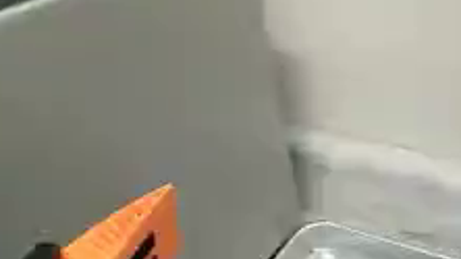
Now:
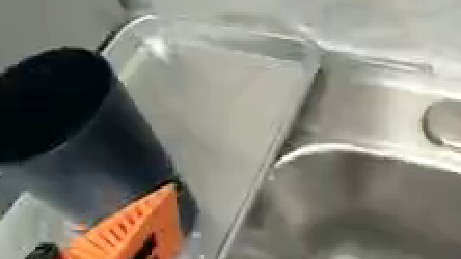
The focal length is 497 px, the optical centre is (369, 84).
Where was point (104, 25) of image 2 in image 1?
[281, 228]
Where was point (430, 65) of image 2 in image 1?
out of view
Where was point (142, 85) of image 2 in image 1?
out of view
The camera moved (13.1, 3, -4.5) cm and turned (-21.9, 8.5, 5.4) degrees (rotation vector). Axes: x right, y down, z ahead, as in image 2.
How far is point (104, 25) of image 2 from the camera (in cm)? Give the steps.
Match in image 1: (281, 228)
Lens distortion: small
Corrected for the turn = (281, 228) rotated by (21.9, -8.5, -5.4) degrees = (212, 47)
Shift in x = 212 - 104 = 108 px
Pixels from centre = 212 - 369 = -157 px
Depth = (focal length * move right - pixels from centre * move ahead) / shift = (497 * 13.1 - (-157) * (-4.5)) / 108 = (6510.7 - 706.5) / 108 = 5804.2 / 108 = 53.7 cm
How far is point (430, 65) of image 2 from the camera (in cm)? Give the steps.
Match in image 1: out of view, so can't triangulate
Estimated depth: about 52.4 cm
